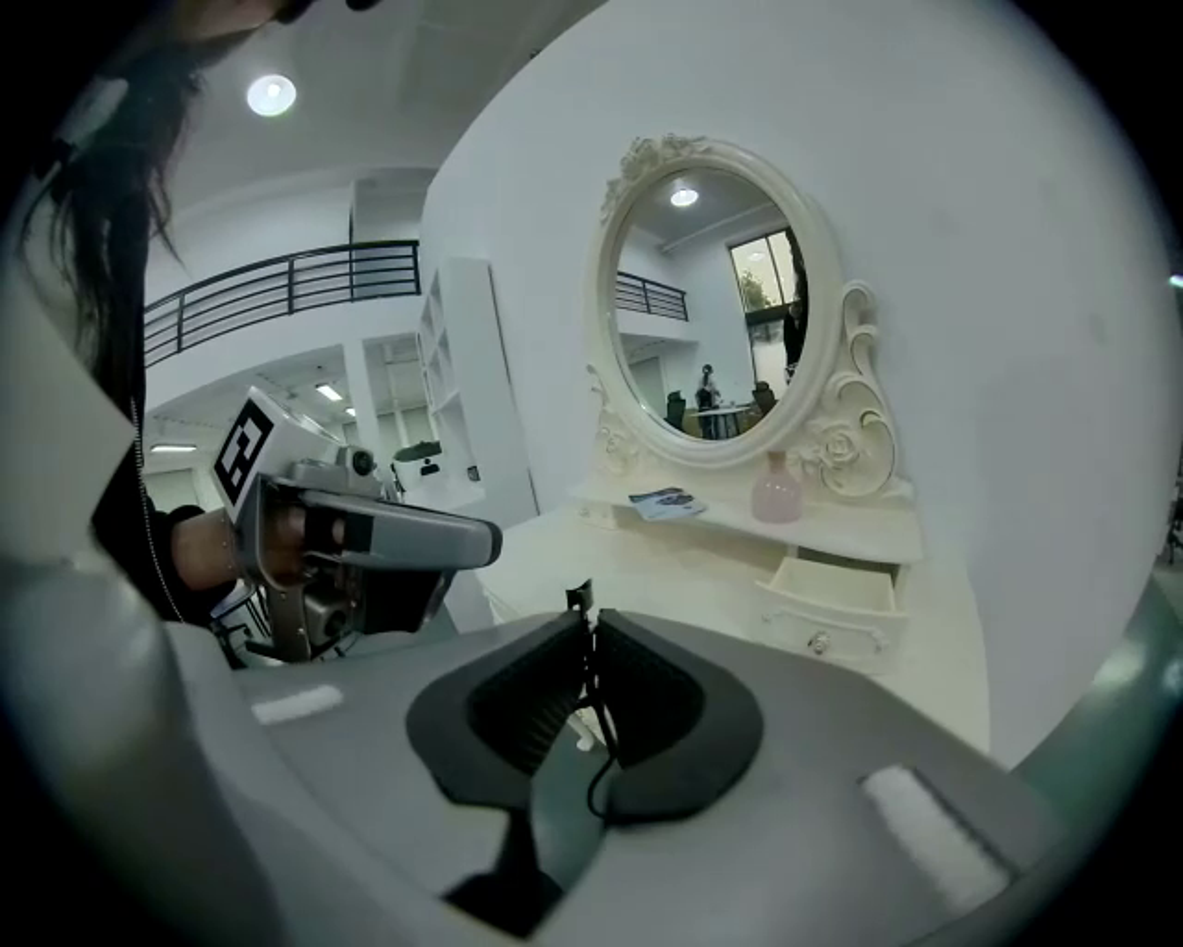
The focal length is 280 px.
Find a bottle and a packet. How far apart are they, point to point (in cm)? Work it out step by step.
Bottle: pixel (777, 485), depth ≈ 36.9 cm
Packet: pixel (666, 500), depth ≈ 53.8 cm
Offset across the image ≈ 13.3 cm
Depth offset = 53.8 − 36.9 = 16.9 cm
Total distance = √(offset across the image² + depth offset²) = √(13.3² + 16.9²) = 21.5 cm
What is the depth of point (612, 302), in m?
0.638
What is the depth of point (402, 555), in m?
0.118
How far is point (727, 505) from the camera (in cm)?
46.1
